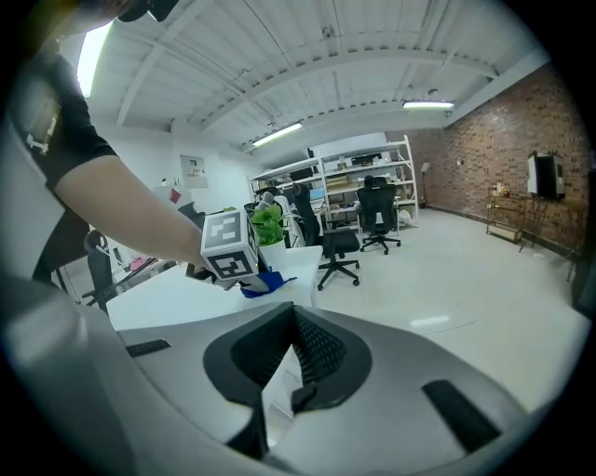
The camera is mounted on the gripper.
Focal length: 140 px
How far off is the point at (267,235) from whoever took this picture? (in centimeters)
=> 42.2 cm
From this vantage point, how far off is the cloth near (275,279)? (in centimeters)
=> 31.8 cm
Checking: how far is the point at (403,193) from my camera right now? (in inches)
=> 107.9 in
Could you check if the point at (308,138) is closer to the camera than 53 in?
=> no
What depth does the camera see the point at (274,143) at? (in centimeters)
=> 368.2 cm
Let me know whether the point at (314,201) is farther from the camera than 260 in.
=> no
